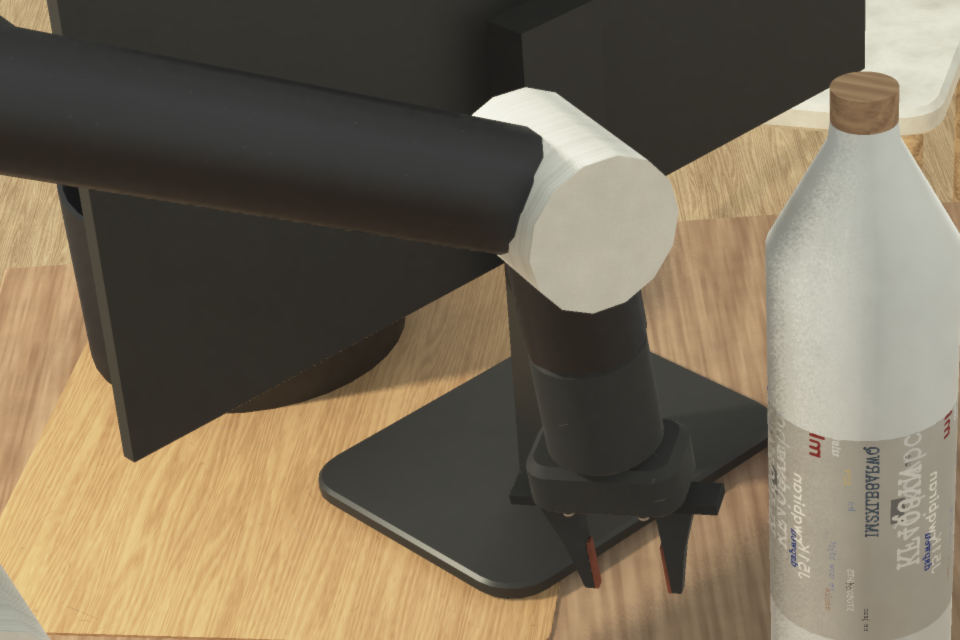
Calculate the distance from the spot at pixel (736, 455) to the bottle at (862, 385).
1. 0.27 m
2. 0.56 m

1.

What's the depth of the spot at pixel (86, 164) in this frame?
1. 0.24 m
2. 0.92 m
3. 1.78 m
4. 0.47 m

2.

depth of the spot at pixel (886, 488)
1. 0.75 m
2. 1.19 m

2.

